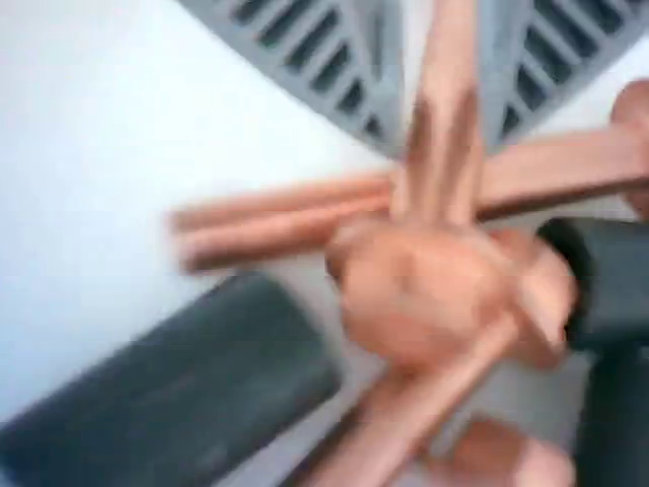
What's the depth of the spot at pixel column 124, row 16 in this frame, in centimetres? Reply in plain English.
The distance between the lens and the spot at pixel column 124, row 16 is 14.7 centimetres.
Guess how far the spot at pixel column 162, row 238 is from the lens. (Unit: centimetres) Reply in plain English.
From the lens, the spot at pixel column 162, row 238 is about 16.0 centimetres away.
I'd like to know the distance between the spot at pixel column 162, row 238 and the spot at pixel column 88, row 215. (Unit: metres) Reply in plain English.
Straight-line distance, the spot at pixel column 162, row 238 to the spot at pixel column 88, row 215: 0.029 metres.
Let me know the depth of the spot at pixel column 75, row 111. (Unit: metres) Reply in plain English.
The spot at pixel column 75, row 111 is at a depth of 0.158 metres.
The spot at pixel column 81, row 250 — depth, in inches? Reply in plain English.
The camera sees the spot at pixel column 81, row 250 at a depth of 6.6 inches.
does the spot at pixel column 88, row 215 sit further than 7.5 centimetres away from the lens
Yes
